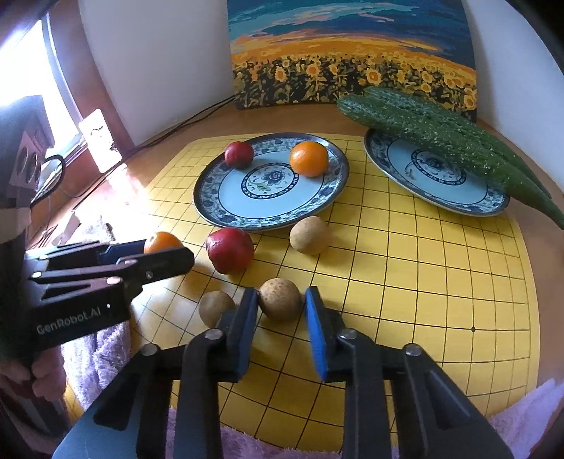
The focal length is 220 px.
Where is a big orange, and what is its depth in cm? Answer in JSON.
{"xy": [308, 156], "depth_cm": 17.5}
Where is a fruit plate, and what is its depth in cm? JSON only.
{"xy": [263, 196], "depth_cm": 19.1}
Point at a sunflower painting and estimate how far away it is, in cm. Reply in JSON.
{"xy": [294, 51], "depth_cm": 29.4}
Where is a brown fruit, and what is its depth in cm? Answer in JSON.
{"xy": [279, 295], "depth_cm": 11.5}
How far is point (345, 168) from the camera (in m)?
0.176
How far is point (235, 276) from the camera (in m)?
0.150
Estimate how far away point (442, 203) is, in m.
0.130
